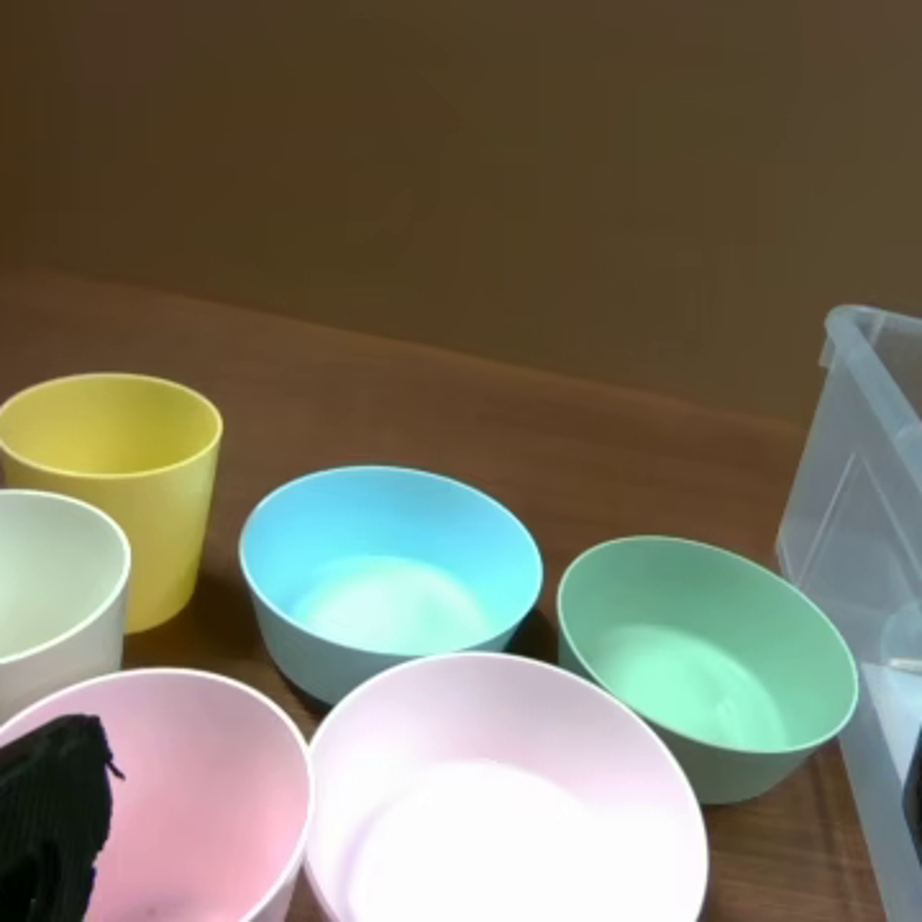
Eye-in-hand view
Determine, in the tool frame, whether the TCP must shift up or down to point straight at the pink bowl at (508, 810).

Shift down.

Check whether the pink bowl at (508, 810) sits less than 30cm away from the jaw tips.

yes

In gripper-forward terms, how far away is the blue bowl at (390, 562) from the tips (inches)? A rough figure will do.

Looks like 10in.

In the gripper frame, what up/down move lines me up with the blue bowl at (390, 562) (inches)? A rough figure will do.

Shift 6in down.

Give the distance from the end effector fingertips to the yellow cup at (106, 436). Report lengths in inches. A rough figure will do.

roughly 12in

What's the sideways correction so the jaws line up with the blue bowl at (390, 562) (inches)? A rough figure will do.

Looks like 2in to the left.

